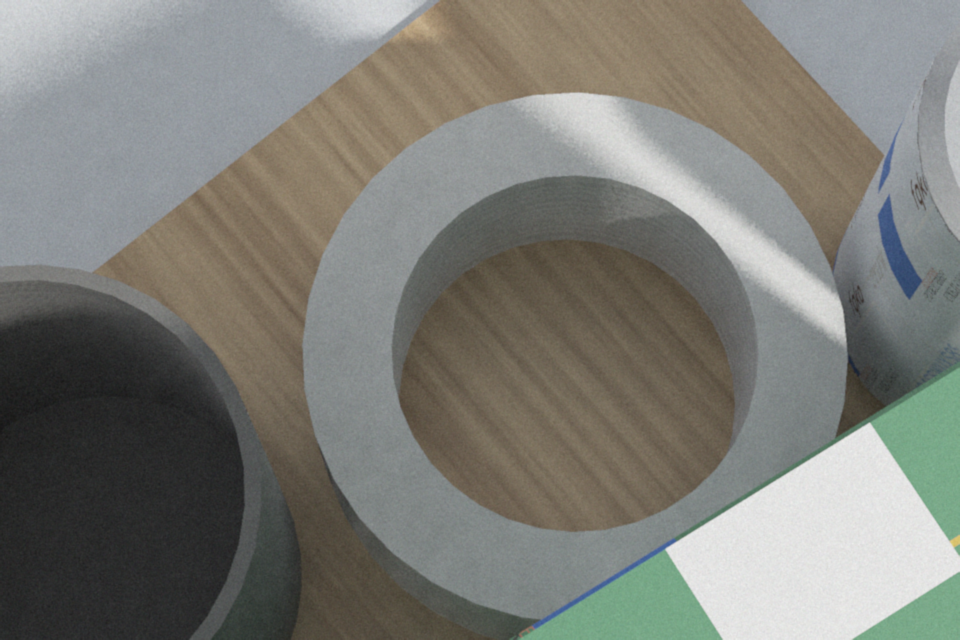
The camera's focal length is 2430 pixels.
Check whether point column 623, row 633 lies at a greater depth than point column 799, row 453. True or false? False.
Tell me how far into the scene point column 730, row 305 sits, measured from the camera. 52.6 cm.
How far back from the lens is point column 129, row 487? 53.9 cm.
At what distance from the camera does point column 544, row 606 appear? 48.9 cm.
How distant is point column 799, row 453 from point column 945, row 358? 3.5 cm.
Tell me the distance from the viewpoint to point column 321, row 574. 53.9 cm.
